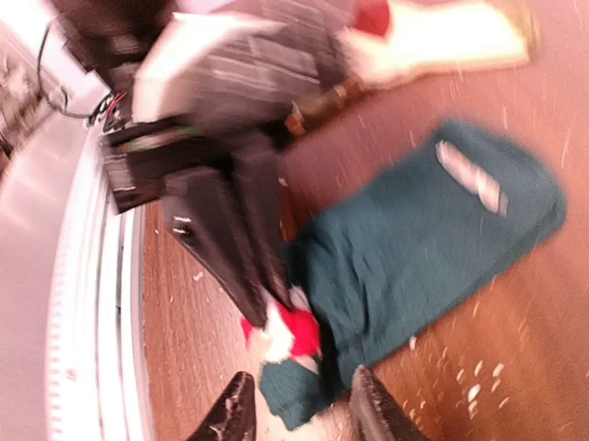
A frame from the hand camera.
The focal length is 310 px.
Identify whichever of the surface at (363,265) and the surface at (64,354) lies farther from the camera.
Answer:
The surface at (64,354).
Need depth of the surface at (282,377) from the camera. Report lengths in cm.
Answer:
12.1 cm.
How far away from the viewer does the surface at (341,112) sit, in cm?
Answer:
22.5 cm.
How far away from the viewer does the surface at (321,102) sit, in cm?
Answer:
22.8 cm.
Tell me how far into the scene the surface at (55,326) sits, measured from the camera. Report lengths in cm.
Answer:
22.3 cm.
